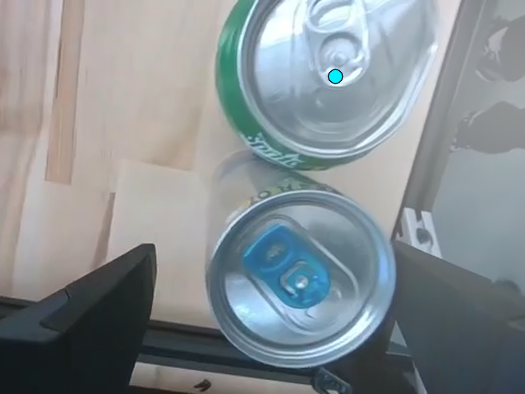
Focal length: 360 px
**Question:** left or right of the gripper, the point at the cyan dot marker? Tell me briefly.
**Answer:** Right, no doubt.

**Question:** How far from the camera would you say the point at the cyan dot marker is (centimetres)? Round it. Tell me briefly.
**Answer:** About 9 cm.

